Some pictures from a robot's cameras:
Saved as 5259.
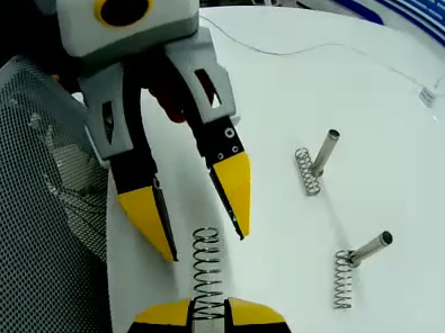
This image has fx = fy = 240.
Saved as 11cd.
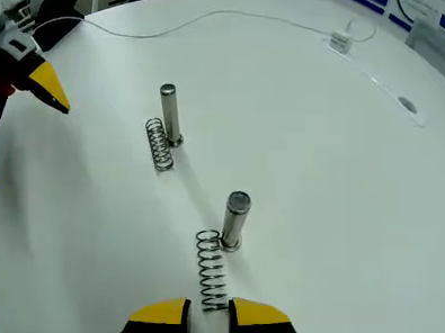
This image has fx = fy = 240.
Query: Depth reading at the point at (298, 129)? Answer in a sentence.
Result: The camera is separated from the point at (298, 129) by 229 mm.
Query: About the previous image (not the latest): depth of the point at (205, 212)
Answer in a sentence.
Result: The camera depth at the point at (205, 212) is 216 mm.
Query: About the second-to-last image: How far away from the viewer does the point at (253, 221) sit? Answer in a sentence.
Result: Seen from the camera, the point at (253, 221) lies at a depth of 211 mm.
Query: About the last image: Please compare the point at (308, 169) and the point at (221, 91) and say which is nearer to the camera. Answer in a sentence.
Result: Comparing how far the point at (308, 169) and the point at (221, 91) are from the camera, the nearer is the point at (308, 169).
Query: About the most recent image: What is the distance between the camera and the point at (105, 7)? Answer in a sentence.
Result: The range from the camera to the point at (105, 7) is 1813 mm.
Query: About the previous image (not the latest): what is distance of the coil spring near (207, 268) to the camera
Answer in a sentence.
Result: The range from the camera to the coil spring near (207, 268) is 185 mm.
